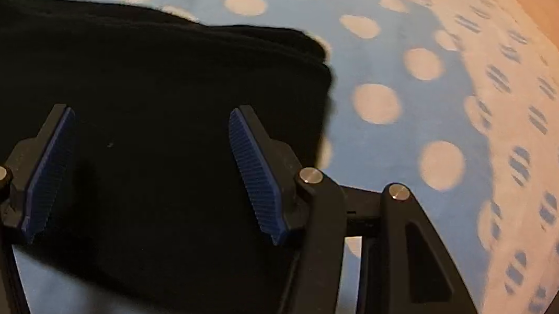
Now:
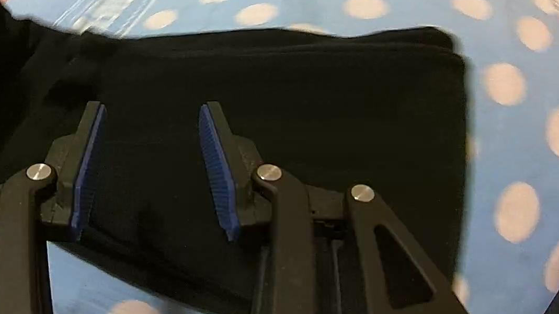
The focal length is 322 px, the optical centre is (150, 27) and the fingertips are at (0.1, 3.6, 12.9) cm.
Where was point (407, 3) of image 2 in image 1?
[288, 8]
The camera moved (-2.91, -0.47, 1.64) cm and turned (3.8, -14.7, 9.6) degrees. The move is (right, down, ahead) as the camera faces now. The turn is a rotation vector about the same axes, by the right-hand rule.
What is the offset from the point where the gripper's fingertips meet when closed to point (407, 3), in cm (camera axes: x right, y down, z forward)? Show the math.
In image 1: (288, 8)
Lens distortion: too large to triangulate
Estimated depth ≈ 17.6 cm
Right of the camera ≈ 18.5 cm
Down from the camera ≈ -1.7 cm
From the fingertips = (right, down, depth) - fingertips = (18.5, -1.7, 17.6) - (0.1, 3.6, 12.9) = (18.4, -5.3, 4.7) cm
Would closing now pinch that exact spot? no
